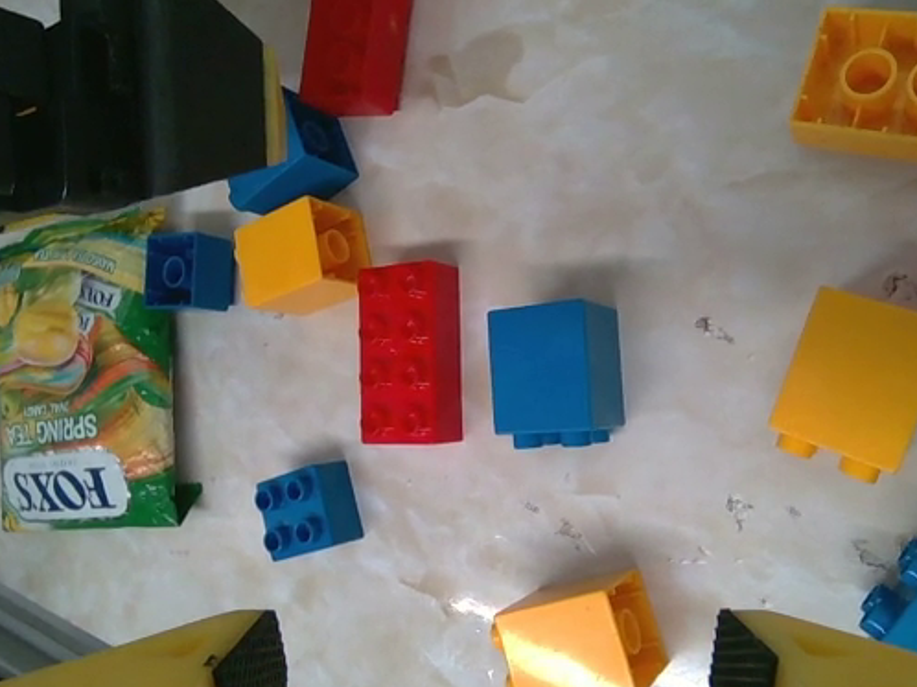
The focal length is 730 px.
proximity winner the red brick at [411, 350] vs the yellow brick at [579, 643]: yellow brick
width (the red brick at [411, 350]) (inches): 1.4
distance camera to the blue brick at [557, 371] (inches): 8.4
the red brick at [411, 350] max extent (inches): 2.5
